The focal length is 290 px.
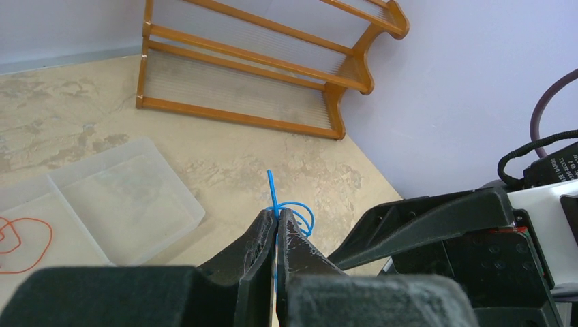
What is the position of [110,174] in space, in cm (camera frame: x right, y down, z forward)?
(-30.6, 1.3, 48.5)

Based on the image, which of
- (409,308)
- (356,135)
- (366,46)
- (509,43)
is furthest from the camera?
(356,135)

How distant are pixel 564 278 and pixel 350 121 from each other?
72.4 centimetres

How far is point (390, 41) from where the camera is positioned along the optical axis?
706mm

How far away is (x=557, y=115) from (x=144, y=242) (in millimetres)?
777

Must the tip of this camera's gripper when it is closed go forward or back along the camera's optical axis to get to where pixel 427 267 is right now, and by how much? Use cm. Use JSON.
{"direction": "forward", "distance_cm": 6.9}

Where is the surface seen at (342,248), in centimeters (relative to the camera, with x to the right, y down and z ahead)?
(3.5, 5.9, 20.9)

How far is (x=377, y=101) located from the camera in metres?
0.789

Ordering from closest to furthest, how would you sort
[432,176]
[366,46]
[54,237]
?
1. [54,237]
2. [366,46]
3. [432,176]

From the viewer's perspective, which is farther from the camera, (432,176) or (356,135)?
(356,135)

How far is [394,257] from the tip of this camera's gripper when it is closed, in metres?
0.137

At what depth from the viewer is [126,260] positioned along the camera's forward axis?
1.423 ft

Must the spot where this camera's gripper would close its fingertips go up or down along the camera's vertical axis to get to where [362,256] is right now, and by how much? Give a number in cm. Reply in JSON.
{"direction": "down", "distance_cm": 3.4}

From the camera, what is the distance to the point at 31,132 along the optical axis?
0.463 m

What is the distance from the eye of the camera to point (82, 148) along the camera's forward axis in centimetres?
48.7

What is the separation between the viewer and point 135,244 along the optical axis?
1.479ft

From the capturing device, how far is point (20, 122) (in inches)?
18.26

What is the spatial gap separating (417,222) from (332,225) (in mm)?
470

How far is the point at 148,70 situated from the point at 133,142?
0.751 ft

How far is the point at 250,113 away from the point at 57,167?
15.17 inches

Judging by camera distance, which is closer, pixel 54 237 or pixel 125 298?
pixel 125 298

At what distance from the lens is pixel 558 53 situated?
0.524m

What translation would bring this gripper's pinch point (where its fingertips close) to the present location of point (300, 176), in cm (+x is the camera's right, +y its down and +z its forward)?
(2.5, -0.2, 53.0)

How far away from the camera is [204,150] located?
0.593 metres

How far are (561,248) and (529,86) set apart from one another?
1.787 feet

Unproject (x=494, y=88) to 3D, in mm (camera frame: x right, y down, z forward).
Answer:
(420, -162, 606)
